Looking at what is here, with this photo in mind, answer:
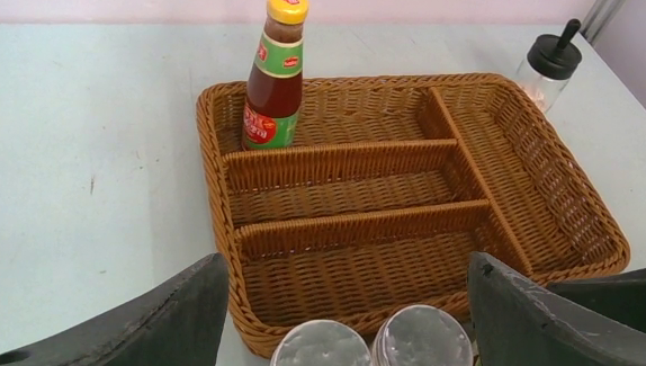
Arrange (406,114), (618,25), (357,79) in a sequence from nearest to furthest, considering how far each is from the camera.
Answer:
1. (357,79)
2. (406,114)
3. (618,25)

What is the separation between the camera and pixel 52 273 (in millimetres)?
430

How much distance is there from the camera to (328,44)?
2.300ft

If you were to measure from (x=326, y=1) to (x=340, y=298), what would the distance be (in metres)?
0.457

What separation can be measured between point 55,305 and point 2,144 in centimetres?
19.7

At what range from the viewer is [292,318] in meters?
0.424

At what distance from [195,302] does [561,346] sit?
3.20 inches

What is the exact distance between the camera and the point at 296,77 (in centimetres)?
44.0

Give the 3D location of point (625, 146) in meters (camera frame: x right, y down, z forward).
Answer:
(0.433, -0.052, 0.666)

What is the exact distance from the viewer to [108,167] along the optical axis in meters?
0.510

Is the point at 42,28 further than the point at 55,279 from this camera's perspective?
Yes

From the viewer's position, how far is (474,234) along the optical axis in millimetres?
509

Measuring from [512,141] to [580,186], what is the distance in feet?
0.385

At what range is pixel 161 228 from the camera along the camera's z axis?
474 millimetres

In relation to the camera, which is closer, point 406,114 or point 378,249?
point 378,249

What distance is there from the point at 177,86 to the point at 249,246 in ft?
0.872

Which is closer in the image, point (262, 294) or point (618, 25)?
point (262, 294)

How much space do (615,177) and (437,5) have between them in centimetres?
37.2

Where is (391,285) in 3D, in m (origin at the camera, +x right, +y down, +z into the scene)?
(0.066, 0.099, 0.461)

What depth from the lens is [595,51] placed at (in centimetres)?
87.4

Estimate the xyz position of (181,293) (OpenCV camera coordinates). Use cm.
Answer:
(-3.2, 2.5, 11.0)

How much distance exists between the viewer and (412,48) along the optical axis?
73.0 cm

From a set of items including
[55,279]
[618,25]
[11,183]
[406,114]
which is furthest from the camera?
[618,25]
